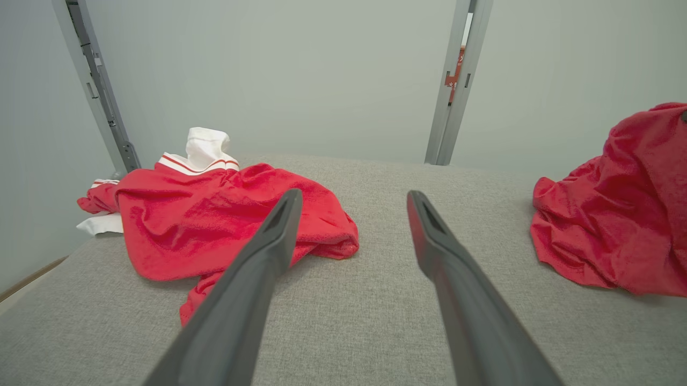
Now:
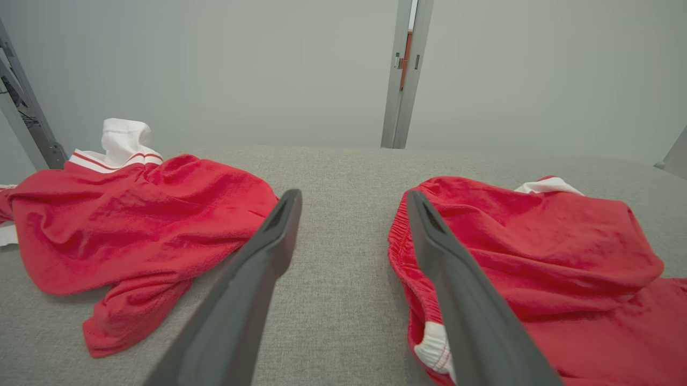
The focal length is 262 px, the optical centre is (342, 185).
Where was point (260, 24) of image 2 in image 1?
[317, 42]
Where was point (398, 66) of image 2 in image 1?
[448, 84]
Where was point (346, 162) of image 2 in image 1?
[399, 177]
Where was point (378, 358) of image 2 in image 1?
[442, 368]
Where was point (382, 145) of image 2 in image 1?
[426, 160]
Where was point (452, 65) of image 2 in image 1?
[504, 84]
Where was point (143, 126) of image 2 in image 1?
[224, 136]
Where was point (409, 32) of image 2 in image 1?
[461, 48]
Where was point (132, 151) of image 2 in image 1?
[214, 157]
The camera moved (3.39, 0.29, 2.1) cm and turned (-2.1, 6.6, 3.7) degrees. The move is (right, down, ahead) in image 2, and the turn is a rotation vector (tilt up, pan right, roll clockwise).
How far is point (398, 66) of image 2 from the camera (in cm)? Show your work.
Match in image 1: (448, 84)
Lens distortion: small
Corrected for the turn = (448, 84) rotated by (2.1, -6.6, -3.7) degrees = (409, 71)
Parallax in x = 409 - 398 = 11 px
Pixels from centre = 409 - 342 = 67 px
Depth = (focal length · move right - pixels from centre · move ahead) / parallax = (262 · 3.39 - 67 · 2.1) / 11 = (888.18 - 140.7) / 11 = 747.48 / 11 = 68.0 cm
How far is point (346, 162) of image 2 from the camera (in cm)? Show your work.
Match in image 1: (399, 177)
Lens distortion: small
Corrected for the turn = (399, 177) rotated by (2.1, -6.6, -3.7) degrees = (367, 165)
Parallax in x = 367 - 346 = 21 px
Pixels from centre = 367 - 342 = 25 px
Depth = (focal length · move right - pixels from centre · move ahead) / parallax = (262 · 3.39 - 25 · 2.1) / 21 = (888.18 - 52.5) / 21 = 835.68 / 21 = 39.8 cm
